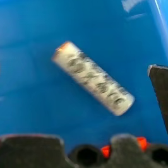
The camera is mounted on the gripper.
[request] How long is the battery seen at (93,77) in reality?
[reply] 55 millimeters.
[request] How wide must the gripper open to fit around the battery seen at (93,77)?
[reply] 15 millimeters.
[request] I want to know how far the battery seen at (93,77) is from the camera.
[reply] 145 millimeters.
